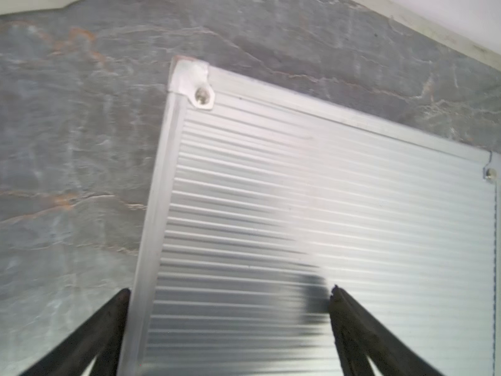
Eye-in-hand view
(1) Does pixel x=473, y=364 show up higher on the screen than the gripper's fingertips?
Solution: no
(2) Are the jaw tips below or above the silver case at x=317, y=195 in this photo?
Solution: below
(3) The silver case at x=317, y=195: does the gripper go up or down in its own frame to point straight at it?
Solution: up
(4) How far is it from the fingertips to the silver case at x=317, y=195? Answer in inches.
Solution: roughly 2.4 inches
